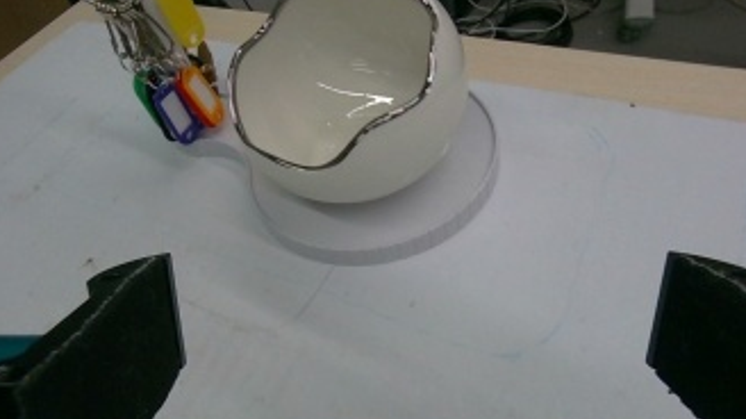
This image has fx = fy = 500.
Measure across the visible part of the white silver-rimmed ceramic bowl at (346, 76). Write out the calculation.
Physical size ≈ 13.3 cm
Edges: (230, 91), (467, 91)
Apparent size = 467 − 230 = 237 px
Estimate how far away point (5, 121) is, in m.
0.470
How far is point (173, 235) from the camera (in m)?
0.338
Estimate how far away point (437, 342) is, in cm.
25.7
